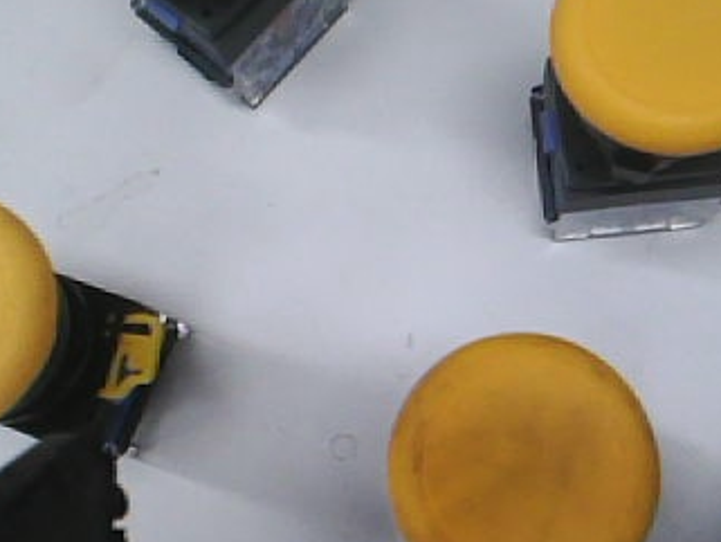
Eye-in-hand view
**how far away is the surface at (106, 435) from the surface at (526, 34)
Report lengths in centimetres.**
approximately 12.3 cm

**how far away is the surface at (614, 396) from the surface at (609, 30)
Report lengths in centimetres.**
approximately 5.5 cm

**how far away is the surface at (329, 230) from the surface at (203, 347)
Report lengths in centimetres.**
approximately 3.6 cm

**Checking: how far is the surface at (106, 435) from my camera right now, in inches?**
approximately 8.2 in

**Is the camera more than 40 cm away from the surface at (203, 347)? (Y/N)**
N

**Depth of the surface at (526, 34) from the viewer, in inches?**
approximately 9.6 in

